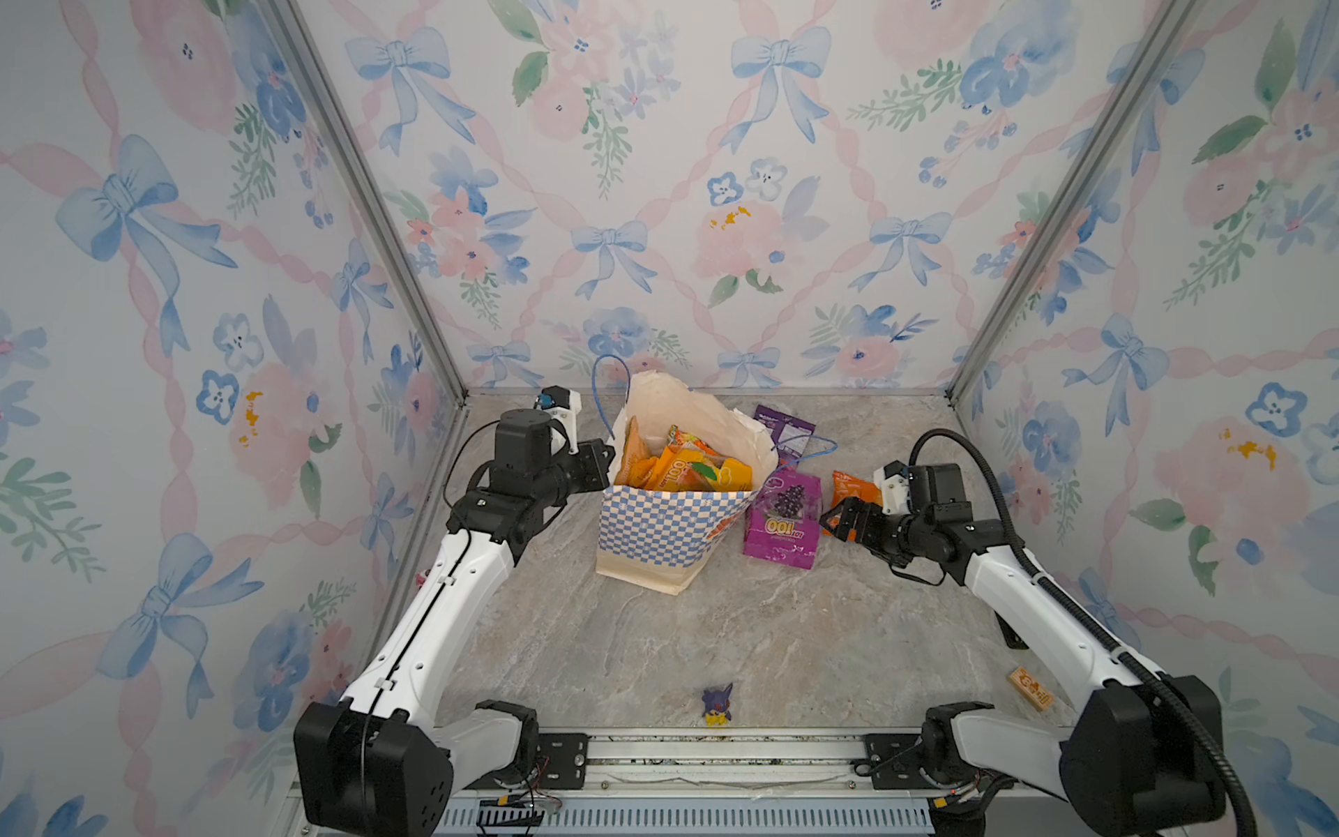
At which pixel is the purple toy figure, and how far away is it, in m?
(716, 703), 0.758 m
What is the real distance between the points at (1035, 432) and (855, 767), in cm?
70.0
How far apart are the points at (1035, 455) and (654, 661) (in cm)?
81.5
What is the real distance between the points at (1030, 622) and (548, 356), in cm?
100.7
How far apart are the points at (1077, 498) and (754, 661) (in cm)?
62.0
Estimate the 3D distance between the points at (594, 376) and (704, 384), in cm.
54.9
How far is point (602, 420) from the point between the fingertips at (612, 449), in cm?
4.6
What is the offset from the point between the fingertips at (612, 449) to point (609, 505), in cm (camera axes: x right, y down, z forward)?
-0.1, 8.1, -3.1
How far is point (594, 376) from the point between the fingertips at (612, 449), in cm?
11.5
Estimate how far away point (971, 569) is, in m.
0.583
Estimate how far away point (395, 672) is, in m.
0.421
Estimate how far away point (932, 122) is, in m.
0.829
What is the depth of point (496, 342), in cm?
116.0
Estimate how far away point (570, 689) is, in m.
0.822
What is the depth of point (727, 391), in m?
1.256
